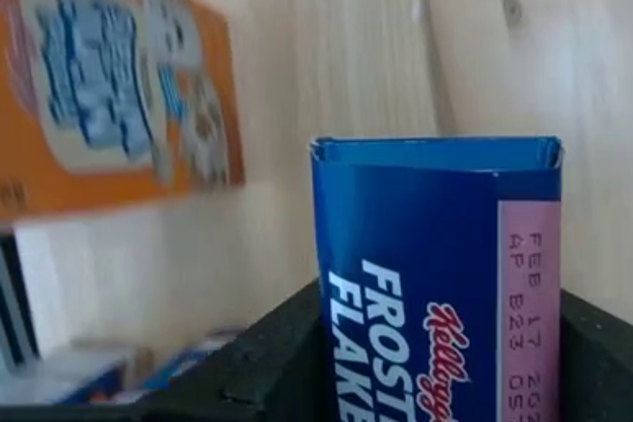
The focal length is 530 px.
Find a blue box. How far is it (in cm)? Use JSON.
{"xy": [437, 208], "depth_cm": 7.3}
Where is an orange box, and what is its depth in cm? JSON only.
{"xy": [44, 95], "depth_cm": 12.1}
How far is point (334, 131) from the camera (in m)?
0.213
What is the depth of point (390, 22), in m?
0.205
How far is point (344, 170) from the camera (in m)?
0.076
